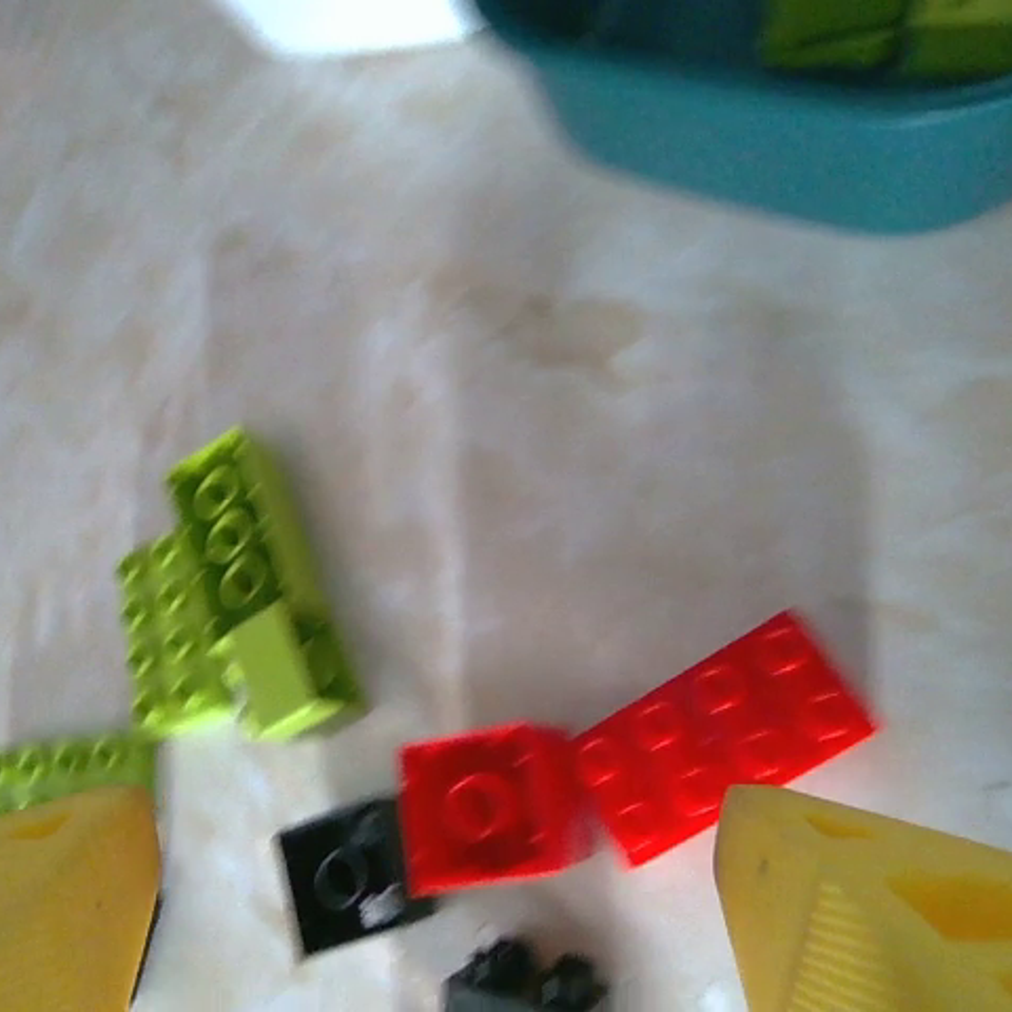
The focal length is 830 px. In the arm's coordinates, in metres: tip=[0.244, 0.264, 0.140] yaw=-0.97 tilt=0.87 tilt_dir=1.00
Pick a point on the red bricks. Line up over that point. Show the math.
Red bricks: at (717, 728)
Where the gripper would land: (633, 815)
Offset right in the picture ≈ 0.020 m
Offset up in the picture ≈ 0.018 m
Picture right, in the arm's axes = (cos(yaw), sin(yaw)) = (cos(-0.97), sin(-0.97)) = (0.565, -0.825)
Picture up, in the arm's axes = (-sin(yaw), cos(yaw)) = (0.825, 0.565)
Move = offset right × picture right + offset up × picture up = 0.020 × (0.565, -0.825) + 0.018 × (0.825, 0.565) = (0.026, -0.006) m
Goal = tip + move = (0.244, 0.264) + (0.026, -0.006) = (0.270, 0.258) m
Distance to move = √(0.026² + (-0.006)²) = 0.027 m
Lined up already (within 0.02 m)? 0.027 ≥ 0.02, so no
